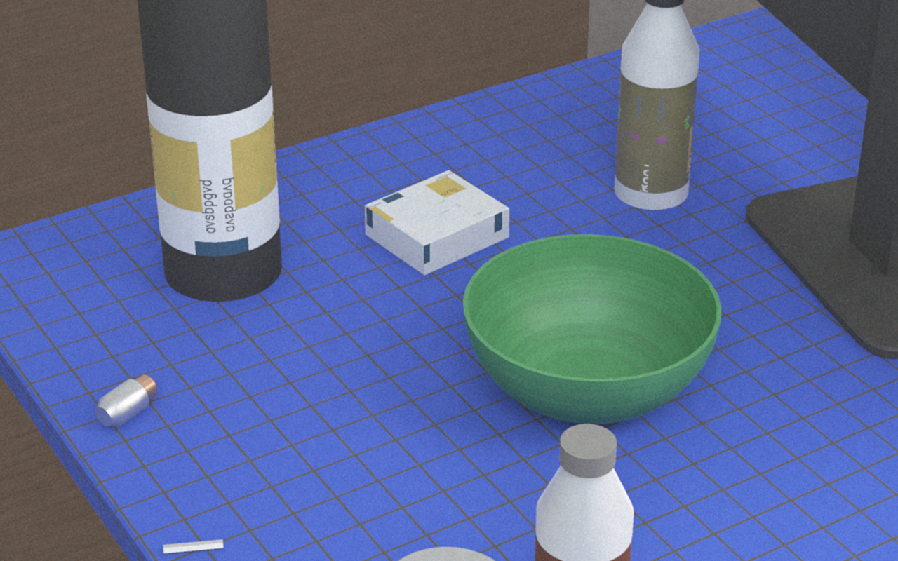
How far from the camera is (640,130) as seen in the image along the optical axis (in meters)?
1.494

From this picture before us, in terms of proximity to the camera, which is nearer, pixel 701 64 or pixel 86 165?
pixel 701 64

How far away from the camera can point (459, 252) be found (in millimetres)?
1466

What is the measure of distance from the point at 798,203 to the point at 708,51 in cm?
27.8

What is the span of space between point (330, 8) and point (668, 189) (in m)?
2.395

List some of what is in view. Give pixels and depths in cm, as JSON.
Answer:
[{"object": "plug", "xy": [125, 401], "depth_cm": 129.4}]

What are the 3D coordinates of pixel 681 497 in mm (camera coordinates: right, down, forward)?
(148, 139, 1243)

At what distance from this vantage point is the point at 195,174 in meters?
1.365

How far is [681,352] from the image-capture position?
4.376 feet

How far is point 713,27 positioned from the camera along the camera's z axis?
1.791 metres

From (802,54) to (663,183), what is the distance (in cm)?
30.3

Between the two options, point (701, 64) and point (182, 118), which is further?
point (701, 64)

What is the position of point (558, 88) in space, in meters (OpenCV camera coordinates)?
(0.095, -0.167, 1.694)

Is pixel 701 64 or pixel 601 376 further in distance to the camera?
pixel 701 64

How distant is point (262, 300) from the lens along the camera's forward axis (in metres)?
1.426

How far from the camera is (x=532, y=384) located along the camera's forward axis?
1.247 m

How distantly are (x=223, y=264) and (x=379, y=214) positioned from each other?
0.134 metres

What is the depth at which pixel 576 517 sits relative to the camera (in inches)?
41.00
